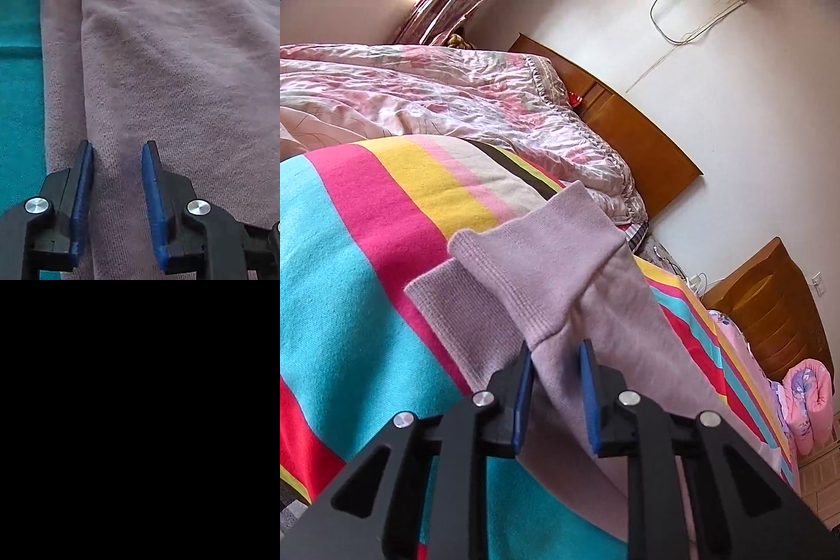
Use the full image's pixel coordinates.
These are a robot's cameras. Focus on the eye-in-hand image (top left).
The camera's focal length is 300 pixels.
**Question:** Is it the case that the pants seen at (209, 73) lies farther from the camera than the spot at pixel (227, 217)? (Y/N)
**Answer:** Y.

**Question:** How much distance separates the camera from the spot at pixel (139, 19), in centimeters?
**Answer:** From where the picture was taken, the spot at pixel (139, 19) is about 15.1 centimeters away.

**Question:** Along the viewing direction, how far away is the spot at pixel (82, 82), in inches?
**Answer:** From where the picture was taken, the spot at pixel (82, 82) is about 5.6 inches away.

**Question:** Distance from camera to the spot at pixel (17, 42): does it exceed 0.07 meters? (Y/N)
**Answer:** Y.

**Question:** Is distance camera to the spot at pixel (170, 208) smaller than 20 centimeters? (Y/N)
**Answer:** Y.

